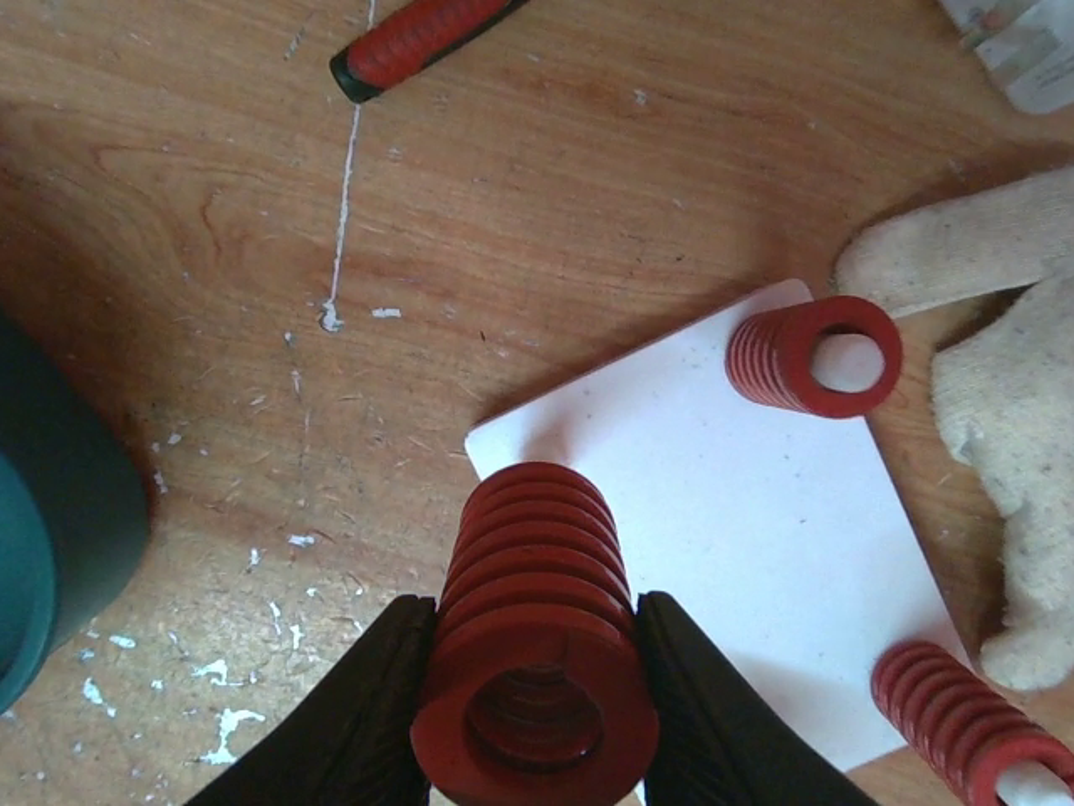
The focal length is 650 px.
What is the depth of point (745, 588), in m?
0.213
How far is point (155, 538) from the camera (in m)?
0.229
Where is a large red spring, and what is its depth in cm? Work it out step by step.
Location: (534, 714)
Opposite edges: (437, 633), (633, 633)
Size in the image = 633 - 437 = 196 px
Actual size: about 2.5 cm
Depth = focal length * actual size / size in the image = 650 * 2.5 / 196 = 8.3 cm
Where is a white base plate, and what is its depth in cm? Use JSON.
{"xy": [759, 512], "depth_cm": 21.1}
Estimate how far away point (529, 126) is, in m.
0.216
